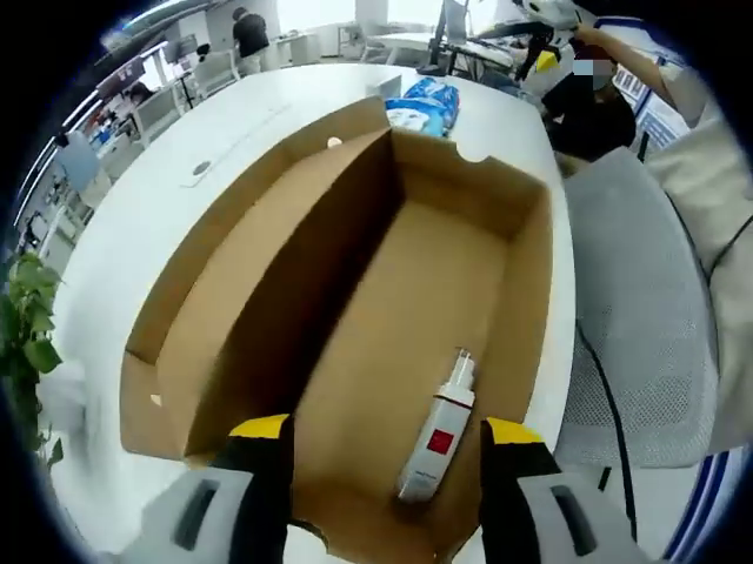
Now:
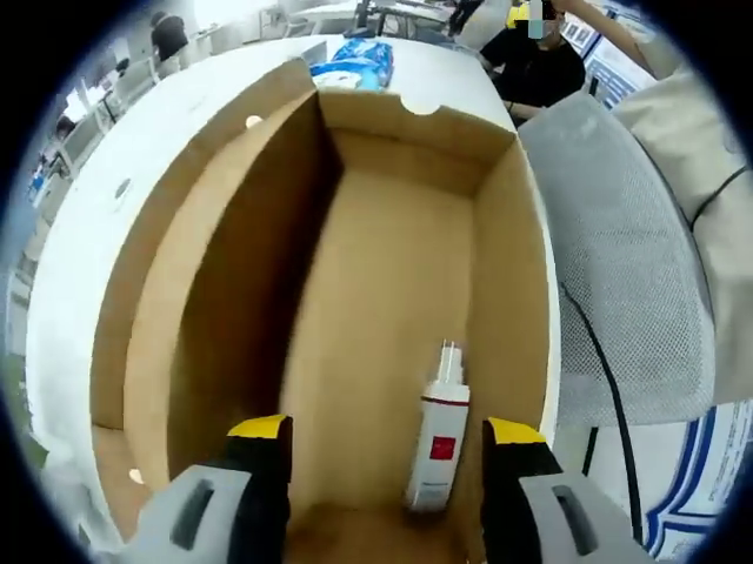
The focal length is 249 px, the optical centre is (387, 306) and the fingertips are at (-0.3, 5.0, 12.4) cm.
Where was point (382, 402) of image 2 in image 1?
[398, 395]
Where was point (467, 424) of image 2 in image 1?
[467, 426]
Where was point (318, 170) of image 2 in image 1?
[382, 197]
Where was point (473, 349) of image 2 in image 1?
[485, 365]
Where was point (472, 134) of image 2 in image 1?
[513, 184]
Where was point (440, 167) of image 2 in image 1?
[485, 209]
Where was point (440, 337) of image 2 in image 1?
[458, 347]
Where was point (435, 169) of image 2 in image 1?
[481, 210]
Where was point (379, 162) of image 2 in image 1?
[434, 197]
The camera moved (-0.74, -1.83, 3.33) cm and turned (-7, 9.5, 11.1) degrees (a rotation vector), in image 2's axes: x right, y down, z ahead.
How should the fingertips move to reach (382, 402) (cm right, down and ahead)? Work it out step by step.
Match in image 1: (398, 395)
Lens distortion: small
Corrected for the turn = (398, 395) rotated by (7, -9.5, -11.1) degrees = (371, 362)
Disparity in y = 362 − 402 = -40 px
Pixels from centre = 362 − 306 = 56 px
Depth = (focal length × move down − pixels from centre × move ahead) / disparity = (249 × (-1.83) − 56 × 3.33) / (-40) = (-455.67 − 186.48) / (-40) = -642.15 / (-40) = 16.1 cm
Right of the camera ≈ -0.4 cm
Down from the camera ≈ 6.5 cm
Offset = (right, down, depth) − fingertips = (-0.4, 6.5, 16.1) − (-0.3, 5.0, 12.4) = (-0.1, 1.5, 3.7) cm
Between the fingers? no
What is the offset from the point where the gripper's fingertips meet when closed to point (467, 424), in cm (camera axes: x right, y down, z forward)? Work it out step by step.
Match in image 1: (467, 426)
Lens distortion: noticeable, but triangulation still works here
Corrected for the turn = (467, 426) rotated by (7, -9.5, -11.1) degrees = (438, 374)
Disparity in y = 374 − 424 = -50 px
Pixels from centre = 374 − 306 = 68 px
Depth = (focal length × move down − pixels from centre × move ahead) / disparity = (249 × (-1.83) − 68 × 3.33) / (-50) = (-455.67 − 226.44) / (-50) = -682.11 / (-50) = 13.6 cm
Right of the camera ≈ 4.9 cm
Down from the camera ≈ 7.3 cm
Offset = (right, down, depth) − fingertips = (4.9, 7.3, 13.6) − (-0.3, 5.0, 12.4) = (5.2, 2.3, 1.2) cm
Between the fingers? no
